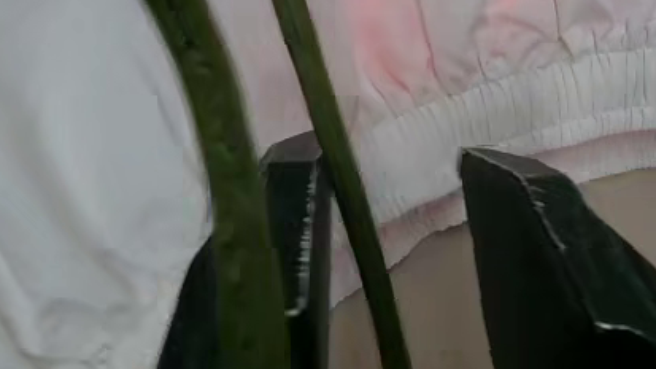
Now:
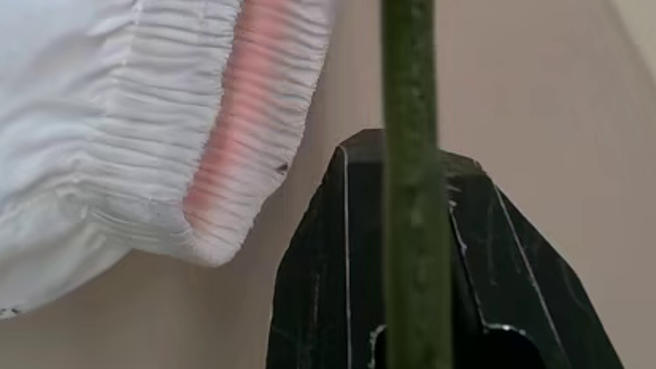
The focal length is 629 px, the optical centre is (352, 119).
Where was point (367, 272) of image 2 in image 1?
on the gripper
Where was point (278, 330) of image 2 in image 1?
on the gripper
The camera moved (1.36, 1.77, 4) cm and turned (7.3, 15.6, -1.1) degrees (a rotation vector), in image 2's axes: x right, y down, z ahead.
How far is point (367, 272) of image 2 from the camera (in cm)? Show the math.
Same point in image 1: it moves with the camera, so can't triangulate
Depth ~ 6.4 cm
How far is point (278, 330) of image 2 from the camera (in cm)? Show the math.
Same point in image 1: it moves with the camera, so can't triangulate
Depth ~ 6.1 cm
